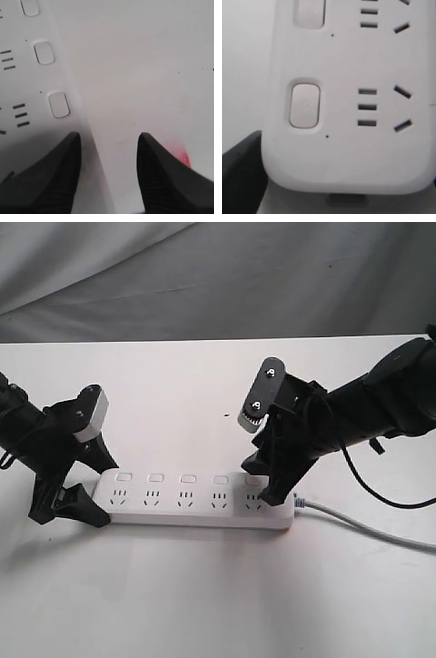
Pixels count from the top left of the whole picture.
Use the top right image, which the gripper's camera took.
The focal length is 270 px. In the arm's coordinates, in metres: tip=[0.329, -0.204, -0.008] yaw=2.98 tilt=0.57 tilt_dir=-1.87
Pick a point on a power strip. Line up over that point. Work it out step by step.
Power strip: at (349, 76)
Where the gripper would land: (351, 159)
Offset right in the image: about -0.002 m
Offset up in the image: about 0.032 m
Image right, in the arm's axes = (cos(yaw), sin(yaw)) = (cos(2.98), sin(2.98)) = (-0.987, 0.161)
Image up, in the arm's axes = (-sin(yaw), cos(yaw)) = (-0.161, -0.987)
Move = offset right * image right + offset up * image up = -0.002 * (-0.987, 0.161) + 0.032 * (-0.161, -0.987) = (-0.003, -0.032) m
New position = tip + move = (0.329, -0.204) + (-0.003, -0.032) = (0.326, -0.236) m
Distance to move = sqrt((-0.003)^2 + (-0.032)^2) = 0.032 m
Lined up already (within 0.02 m)? 0.032 >= 0.02, so no
